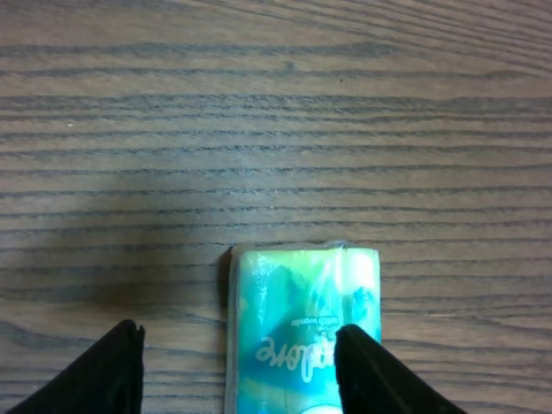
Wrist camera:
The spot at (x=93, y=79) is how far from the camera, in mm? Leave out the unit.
134
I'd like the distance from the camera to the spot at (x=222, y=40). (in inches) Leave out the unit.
5.9
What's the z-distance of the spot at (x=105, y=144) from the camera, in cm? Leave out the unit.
13.4
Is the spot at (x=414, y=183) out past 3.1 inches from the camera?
yes
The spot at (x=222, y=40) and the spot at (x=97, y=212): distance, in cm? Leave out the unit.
8.4
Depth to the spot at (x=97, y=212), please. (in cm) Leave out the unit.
13.1
